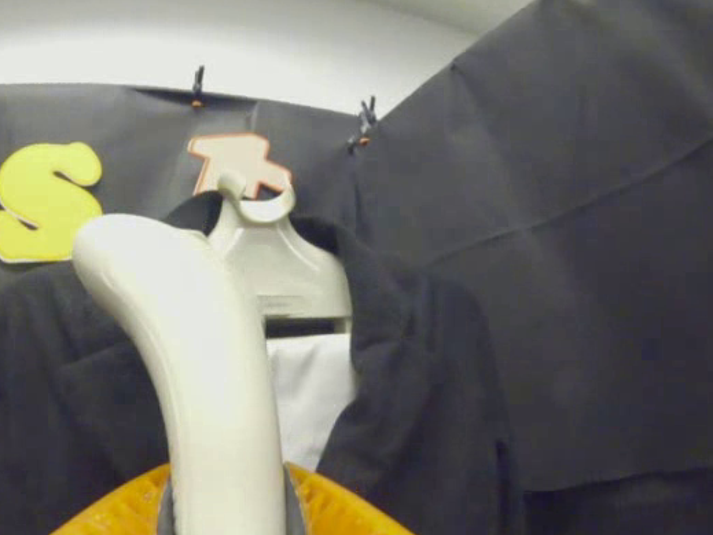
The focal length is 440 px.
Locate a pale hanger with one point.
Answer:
(286, 270)

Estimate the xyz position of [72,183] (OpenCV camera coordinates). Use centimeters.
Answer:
(-41.3, -15.3, 55.1)

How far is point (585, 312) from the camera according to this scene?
45.3 centimetres

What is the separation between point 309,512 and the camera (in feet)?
0.335

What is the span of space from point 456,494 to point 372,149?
0.717 meters

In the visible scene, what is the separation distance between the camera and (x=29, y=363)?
0.660 ft

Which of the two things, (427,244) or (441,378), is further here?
(427,244)

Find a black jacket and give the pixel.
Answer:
(58, 407)

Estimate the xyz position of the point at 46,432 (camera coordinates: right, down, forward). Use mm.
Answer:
(-167, 107, 185)

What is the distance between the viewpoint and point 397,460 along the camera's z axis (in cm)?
23.6

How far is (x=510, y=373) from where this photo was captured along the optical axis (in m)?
0.526

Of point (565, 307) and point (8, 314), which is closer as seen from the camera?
point (8, 314)

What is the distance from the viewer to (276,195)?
742 mm

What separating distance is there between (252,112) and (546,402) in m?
0.744

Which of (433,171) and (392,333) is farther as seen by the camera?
(433,171)

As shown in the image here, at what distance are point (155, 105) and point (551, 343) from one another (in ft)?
2.459

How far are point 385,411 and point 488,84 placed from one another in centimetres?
55.0

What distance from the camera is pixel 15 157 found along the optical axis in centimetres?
50.6

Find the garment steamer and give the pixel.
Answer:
(204, 407)

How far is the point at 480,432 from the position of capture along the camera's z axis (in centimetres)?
28.2
